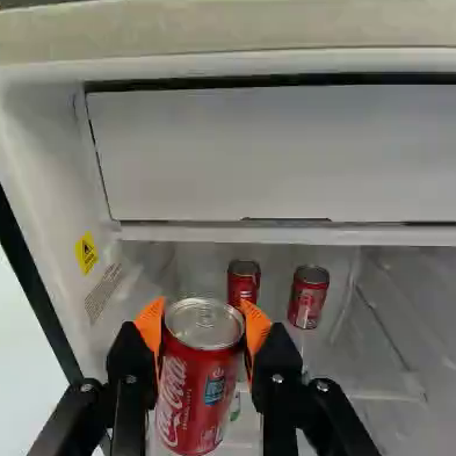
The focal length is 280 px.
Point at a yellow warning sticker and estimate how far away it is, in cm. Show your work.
Pixel: (86, 251)
Edge pixels: (81, 238), (90, 268)
Size in pixels = √((90 - 81)² + (268 - 238)²) = 31 px
Real size ≈ 2.9 cm
Distance = focal length × real size / size in pixels = 280 × 2.9 / 31 = 26.2 cm
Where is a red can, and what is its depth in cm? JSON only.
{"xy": [185, 422], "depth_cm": 14.8}
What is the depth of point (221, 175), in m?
0.239
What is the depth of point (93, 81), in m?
0.211
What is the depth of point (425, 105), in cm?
20.1
